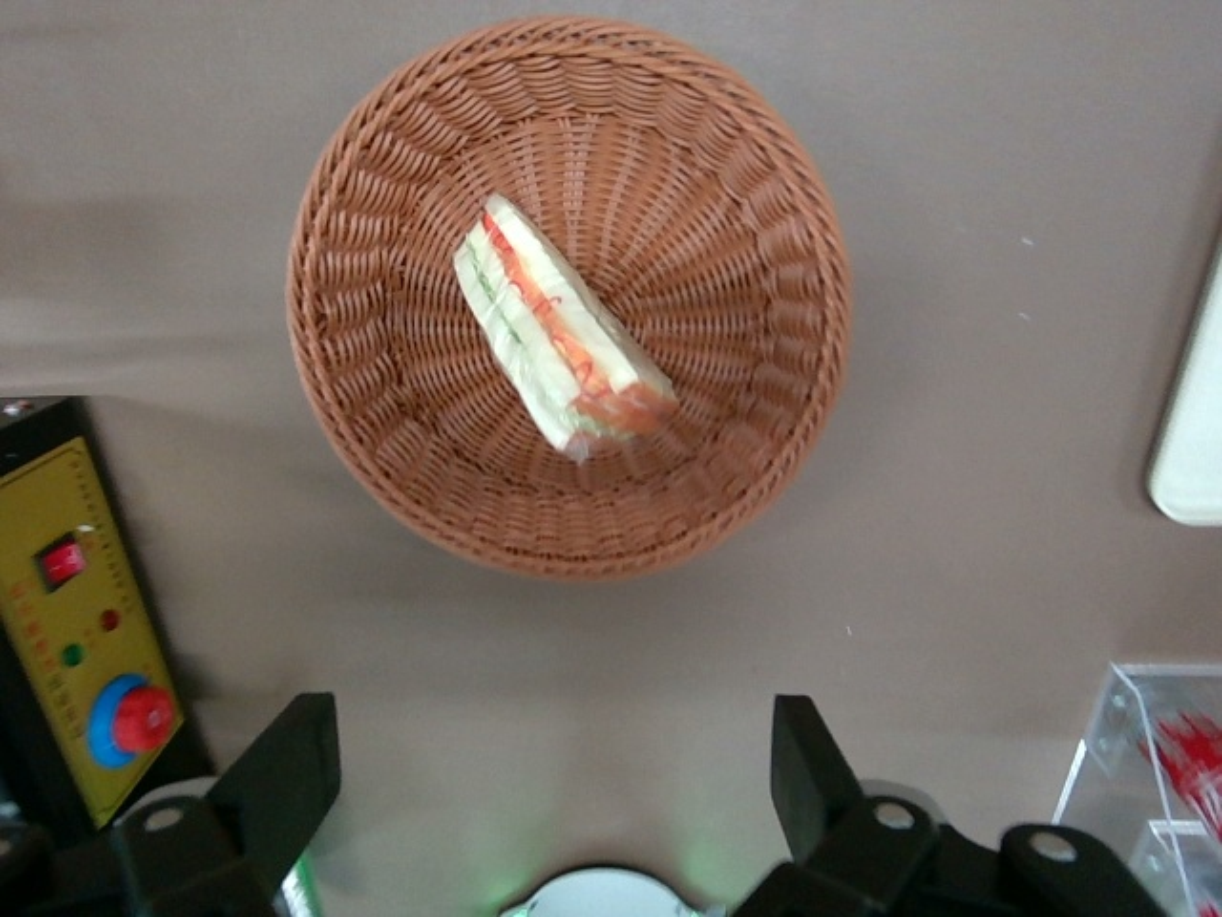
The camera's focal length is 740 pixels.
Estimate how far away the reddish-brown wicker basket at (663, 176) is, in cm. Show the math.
Physical span ≈ 28.8 cm
Edges: (289, 298), (848, 298)
Span in the image = 848 - 289 = 559 px
Distance from the camera = focal length * physical span / span in the image = 740 * 28.8 / 559 = 38.1 cm
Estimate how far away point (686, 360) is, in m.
0.430
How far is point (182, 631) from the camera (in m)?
0.536
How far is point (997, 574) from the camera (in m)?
0.506
